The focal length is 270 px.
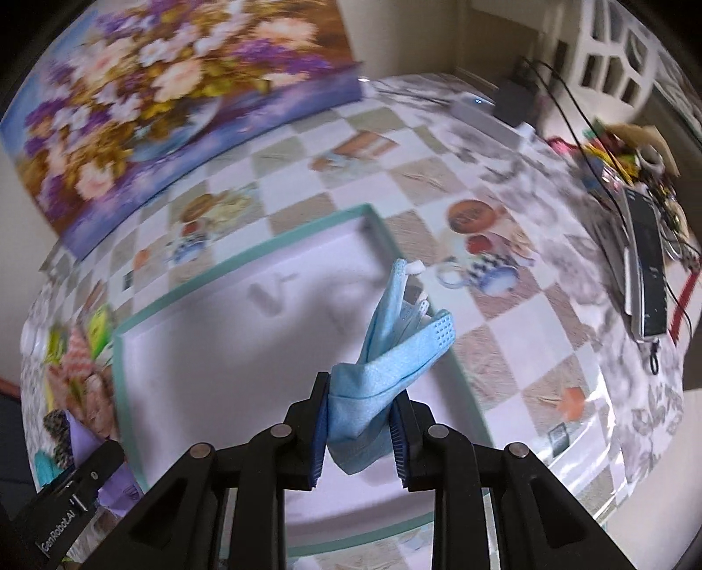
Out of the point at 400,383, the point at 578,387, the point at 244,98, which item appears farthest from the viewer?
the point at 244,98

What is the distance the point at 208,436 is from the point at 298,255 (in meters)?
0.18

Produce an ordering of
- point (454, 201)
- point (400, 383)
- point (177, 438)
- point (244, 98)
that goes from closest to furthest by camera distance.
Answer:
point (400, 383) → point (177, 438) → point (454, 201) → point (244, 98)

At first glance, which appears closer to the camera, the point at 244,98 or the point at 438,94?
the point at 244,98

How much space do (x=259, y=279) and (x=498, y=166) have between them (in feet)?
0.94

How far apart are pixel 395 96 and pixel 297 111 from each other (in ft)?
0.50

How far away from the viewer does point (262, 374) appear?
0.20 metres

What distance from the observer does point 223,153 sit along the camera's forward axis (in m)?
0.31

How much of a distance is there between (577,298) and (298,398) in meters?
0.26

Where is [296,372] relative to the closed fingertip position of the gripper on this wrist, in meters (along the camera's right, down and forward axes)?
(-0.046, 0.012, 0.068)

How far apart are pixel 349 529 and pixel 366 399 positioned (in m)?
0.15

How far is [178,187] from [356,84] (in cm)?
30.5

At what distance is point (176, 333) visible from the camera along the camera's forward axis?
0.727 ft

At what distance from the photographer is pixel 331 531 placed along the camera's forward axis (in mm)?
152

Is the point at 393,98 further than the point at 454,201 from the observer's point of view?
Yes

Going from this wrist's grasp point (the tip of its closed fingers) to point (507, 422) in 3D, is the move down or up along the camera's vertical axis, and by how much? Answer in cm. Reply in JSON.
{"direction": "down", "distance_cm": 5.0}

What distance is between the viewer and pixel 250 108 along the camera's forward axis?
28.3cm

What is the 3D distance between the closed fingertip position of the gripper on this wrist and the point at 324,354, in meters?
0.07

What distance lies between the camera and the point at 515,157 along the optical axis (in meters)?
0.26

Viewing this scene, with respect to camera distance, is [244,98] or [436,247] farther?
[244,98]

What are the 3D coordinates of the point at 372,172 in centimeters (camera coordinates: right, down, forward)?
(1.8, -14.6, 26.1)

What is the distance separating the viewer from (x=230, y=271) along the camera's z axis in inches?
8.55

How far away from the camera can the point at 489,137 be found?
0.27 meters

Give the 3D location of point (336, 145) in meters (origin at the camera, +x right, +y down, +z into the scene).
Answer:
(-0.023, -0.197, 0.282)

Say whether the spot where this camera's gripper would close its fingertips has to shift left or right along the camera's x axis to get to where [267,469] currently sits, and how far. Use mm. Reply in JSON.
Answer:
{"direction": "left", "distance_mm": 24}

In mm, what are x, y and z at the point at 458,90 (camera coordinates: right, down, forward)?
(175, -373, 322)

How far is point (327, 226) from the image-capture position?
0.22 meters
